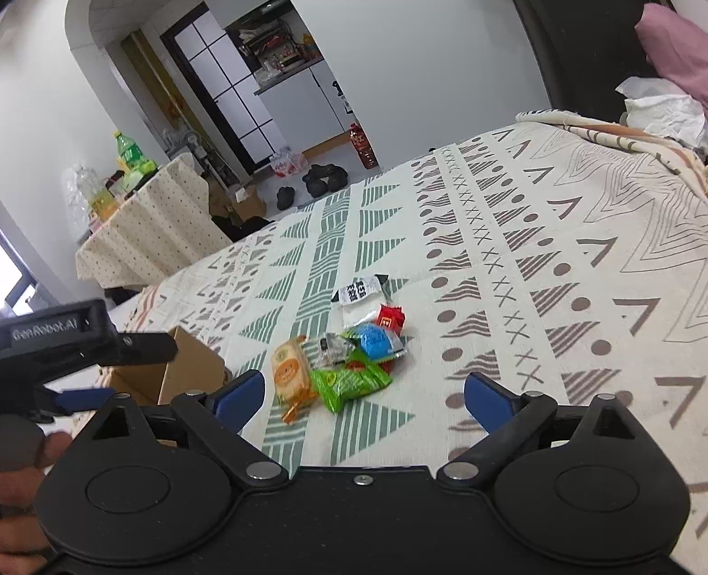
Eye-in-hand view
- Could you estimate how far pixel <584, 338> is from the camera (inches)? Number only.
= 8.2
- How far from the camera would you say pixel <299, 180> is (inches)? Number only.
= 91.3
- Next: depth of pixel <236, 170> minus depth of pixel <435, 299>. I need it in inches. Number only.
= 115.5
